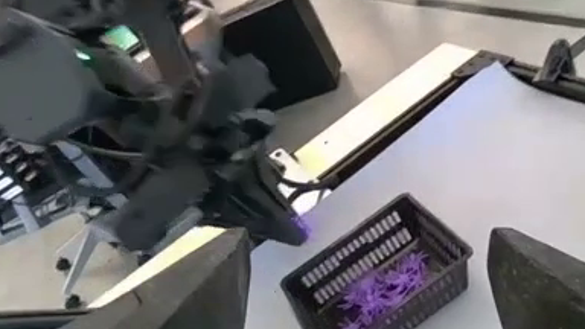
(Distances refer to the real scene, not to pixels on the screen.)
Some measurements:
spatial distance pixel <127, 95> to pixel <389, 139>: 15.7 in
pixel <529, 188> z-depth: 18.9 in
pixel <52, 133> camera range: 12.2 in
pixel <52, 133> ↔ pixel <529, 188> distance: 16.6 in
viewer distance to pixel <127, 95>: 13.2 in
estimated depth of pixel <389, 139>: 25.7 in
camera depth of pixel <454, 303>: 16.9 in
